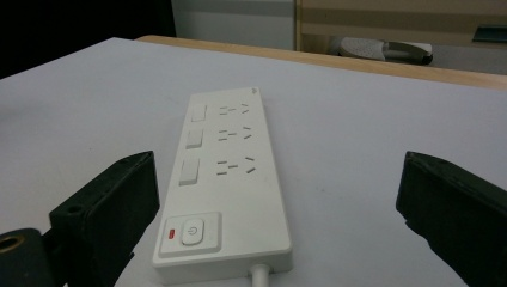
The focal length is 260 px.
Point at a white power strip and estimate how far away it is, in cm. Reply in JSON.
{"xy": [224, 236], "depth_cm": 16.3}
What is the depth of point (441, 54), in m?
1.646
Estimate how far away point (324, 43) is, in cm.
186.4
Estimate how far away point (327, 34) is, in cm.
140.7
